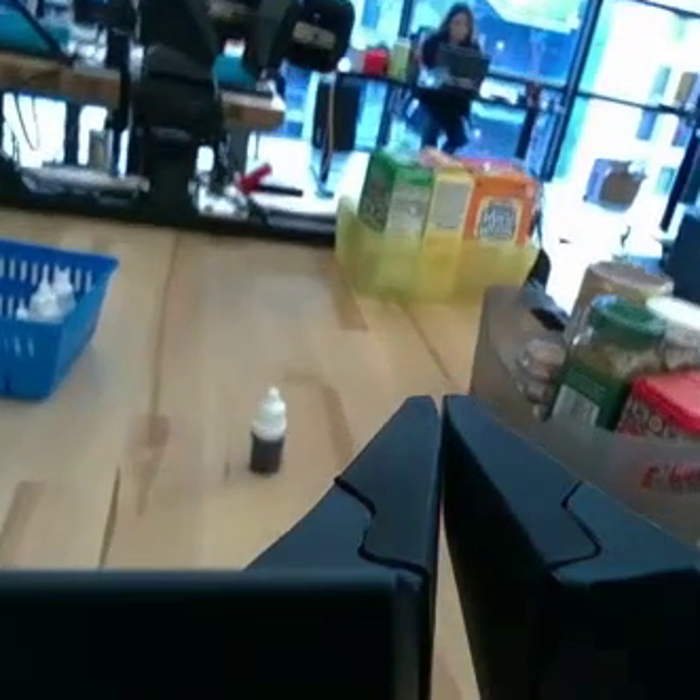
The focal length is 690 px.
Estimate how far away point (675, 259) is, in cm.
365.1
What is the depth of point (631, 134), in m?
4.413
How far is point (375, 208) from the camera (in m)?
0.641
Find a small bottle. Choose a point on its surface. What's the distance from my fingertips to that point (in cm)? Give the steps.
Where the fingertips would meet: pixel (455, 432), depth ≈ 10.9 cm
Small bottle: pixel (271, 417), depth ≈ 37.3 cm
Ahead = object depth - fingertip depth = 37.3 - 10.9 = 26.4 cm
Right of the fingertips ≈ -7.3 cm
Down from the fingertips ≈ 3.7 cm
Distance = √(ahead² + right² + down²) = √(26.4² + (-7.3)² + 3.7²) = 27.6 cm
